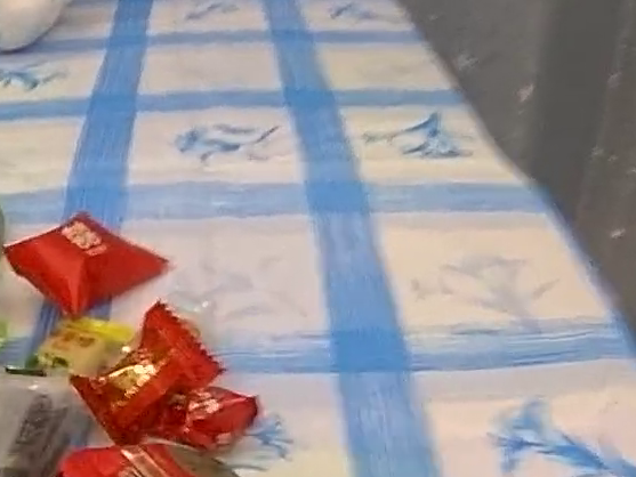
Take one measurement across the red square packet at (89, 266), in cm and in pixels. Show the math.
True span: about 3.6 cm
Opposite edges: (66, 222), (107, 300)
Span in pixels = sqrt((107 - 66)^2 + (300 - 222)^2) = 88 px
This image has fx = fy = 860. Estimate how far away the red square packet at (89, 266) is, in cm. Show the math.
Distance = focal length * true span / span in pixels = 860 * 3.6 / 88 = 35.2 cm
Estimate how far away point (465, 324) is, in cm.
34.0
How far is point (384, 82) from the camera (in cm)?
52.1
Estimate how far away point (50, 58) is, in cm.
56.7
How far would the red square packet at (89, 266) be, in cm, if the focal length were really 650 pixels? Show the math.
Distance = focal length * true span / span in pixels = 650 * 3.6 / 88 = 26.6 cm
